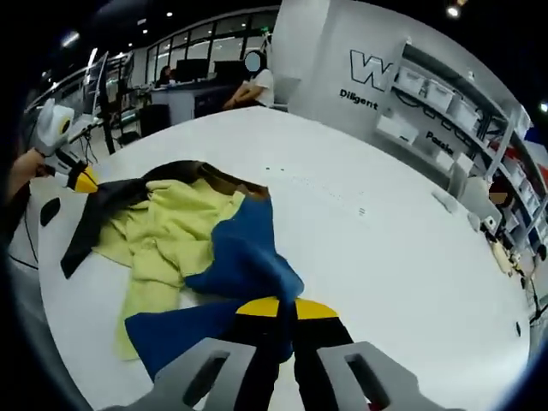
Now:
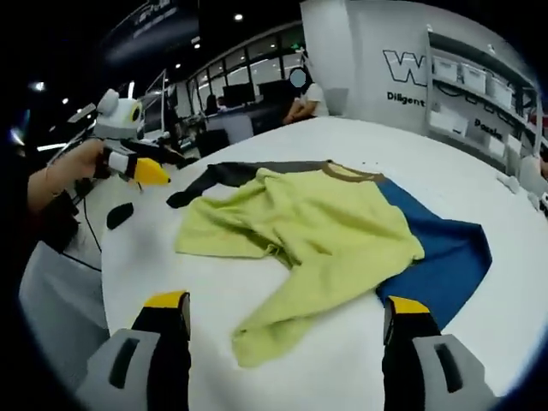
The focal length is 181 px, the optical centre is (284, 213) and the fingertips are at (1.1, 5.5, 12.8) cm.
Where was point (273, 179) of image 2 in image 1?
[163, 189]
